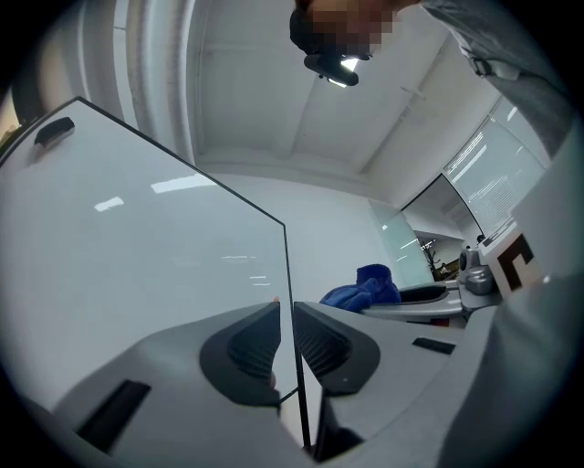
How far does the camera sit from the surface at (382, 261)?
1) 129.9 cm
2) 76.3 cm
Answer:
1
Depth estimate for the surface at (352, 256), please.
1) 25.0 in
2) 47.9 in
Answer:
2
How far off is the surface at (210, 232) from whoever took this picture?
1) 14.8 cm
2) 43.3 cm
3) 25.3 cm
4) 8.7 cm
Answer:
2
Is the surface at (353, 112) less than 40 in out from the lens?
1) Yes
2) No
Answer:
2
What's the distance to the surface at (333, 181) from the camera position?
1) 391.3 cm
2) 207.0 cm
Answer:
2
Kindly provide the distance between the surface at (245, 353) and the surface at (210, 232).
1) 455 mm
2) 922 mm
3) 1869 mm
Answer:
1
